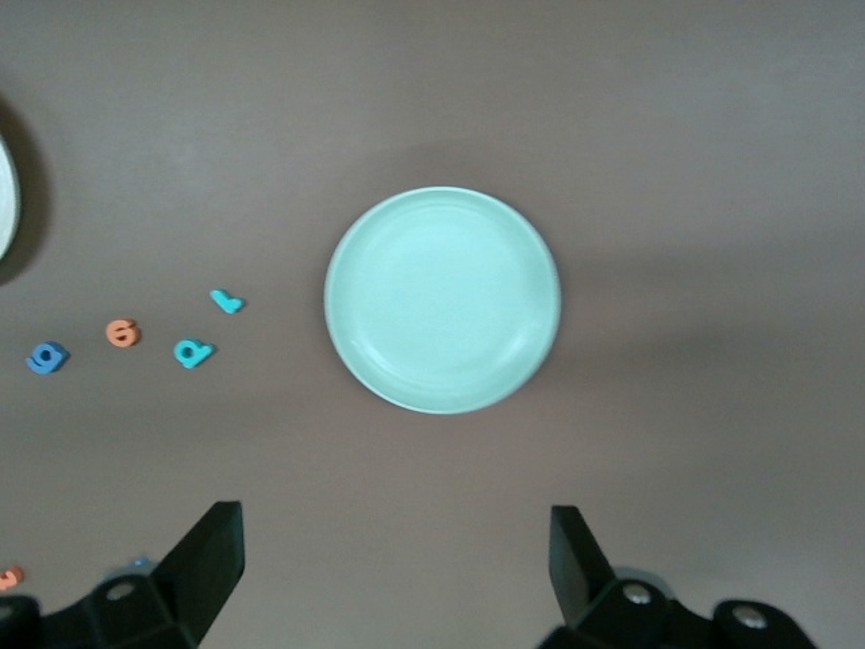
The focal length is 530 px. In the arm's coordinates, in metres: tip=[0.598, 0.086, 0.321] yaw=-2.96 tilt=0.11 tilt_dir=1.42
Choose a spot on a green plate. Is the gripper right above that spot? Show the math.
Green plate: pixel (443, 299)
Going straight down, the gripper lands at: (433, 314)
Gap right in the picture ≈ 0.010 m
Gap up in the picture ≈ 0.014 m
Picture right, in the arm's axes = (cos(yaw), sin(yaw)) = (cos(-2.96), sin(-2.96)) = (-0.984, -0.181)
Picture up, in the arm's axes = (-sin(yaw), cos(yaw)) = (0.181, -0.984)
Move = gap right × picture right + gap up × picture up = 0.010 × (-0.984, -0.181) + 0.014 × (0.181, -0.984) = (-0.007, -0.016) m
New position = tip + move = (0.598, 0.086) + (-0.007, -0.016) = (0.591, 0.070) m
Distance to move = √((-0.007)² + (-0.016)²) = 0.017 m
Lined up (within 0.02 m)? 0.017 < 0.02, so yes
